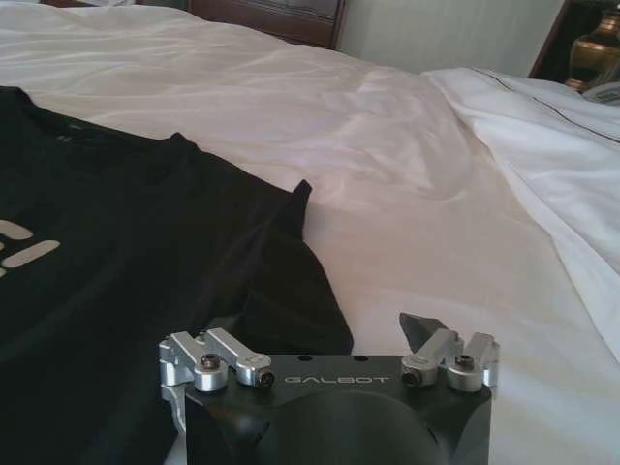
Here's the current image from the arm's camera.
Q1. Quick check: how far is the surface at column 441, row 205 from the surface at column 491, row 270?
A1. 112 mm

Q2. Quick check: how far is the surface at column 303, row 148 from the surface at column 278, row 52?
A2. 683 mm

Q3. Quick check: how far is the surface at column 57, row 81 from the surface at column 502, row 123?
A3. 693 mm

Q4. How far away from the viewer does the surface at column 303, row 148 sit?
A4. 505 mm

